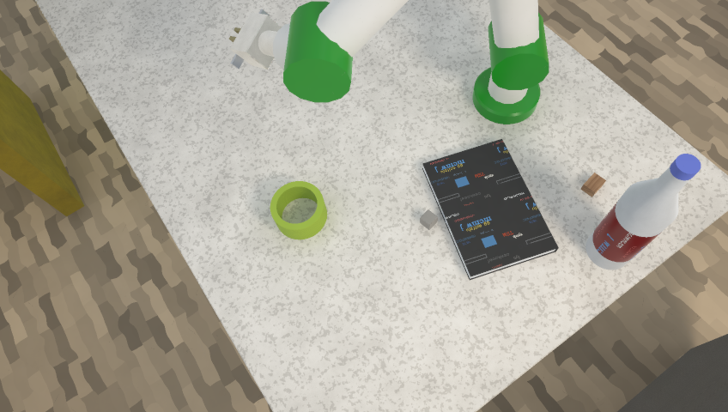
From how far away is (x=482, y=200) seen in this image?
3.212 feet

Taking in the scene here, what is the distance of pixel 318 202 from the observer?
0.97m

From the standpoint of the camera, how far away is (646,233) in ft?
2.55

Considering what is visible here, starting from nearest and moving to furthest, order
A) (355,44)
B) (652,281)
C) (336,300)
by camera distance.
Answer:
(355,44) < (336,300) < (652,281)

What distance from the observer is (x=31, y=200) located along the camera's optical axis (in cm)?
179.1

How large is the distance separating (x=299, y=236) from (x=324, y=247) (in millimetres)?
50

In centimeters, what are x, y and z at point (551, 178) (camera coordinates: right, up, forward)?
(35.8, 5.3, 101.0)

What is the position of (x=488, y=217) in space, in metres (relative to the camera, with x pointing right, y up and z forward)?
(0.227, -0.021, 0.963)

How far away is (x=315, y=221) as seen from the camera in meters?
0.95

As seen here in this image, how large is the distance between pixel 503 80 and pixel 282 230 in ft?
1.60

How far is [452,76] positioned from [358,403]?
68.6 cm

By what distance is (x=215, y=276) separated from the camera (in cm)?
97.5

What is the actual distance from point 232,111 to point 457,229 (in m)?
0.55

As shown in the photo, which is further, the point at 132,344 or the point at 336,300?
the point at 132,344

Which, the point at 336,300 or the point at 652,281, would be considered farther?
the point at 652,281

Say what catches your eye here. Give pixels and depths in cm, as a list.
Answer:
- book (488, 209): 97.0 cm
- block (428, 220): 96.6 cm
- bottle (640, 215): 75.6 cm

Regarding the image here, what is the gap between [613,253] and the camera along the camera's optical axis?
0.87 meters

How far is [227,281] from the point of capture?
3.179 ft
